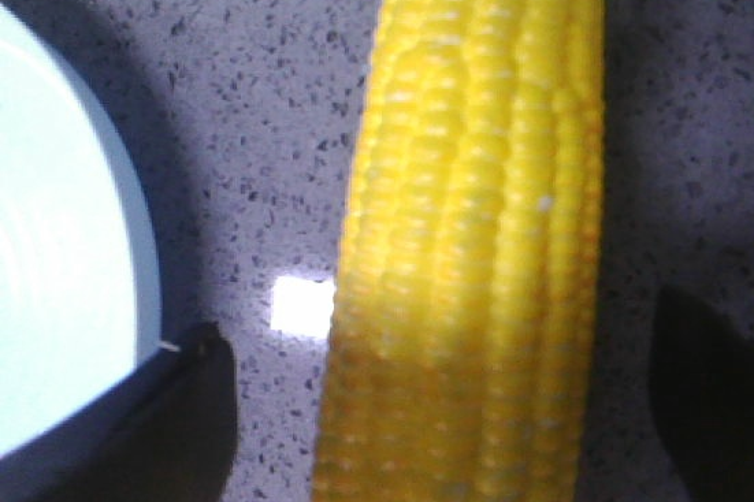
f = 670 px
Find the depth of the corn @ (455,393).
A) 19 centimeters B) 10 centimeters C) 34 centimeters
B)
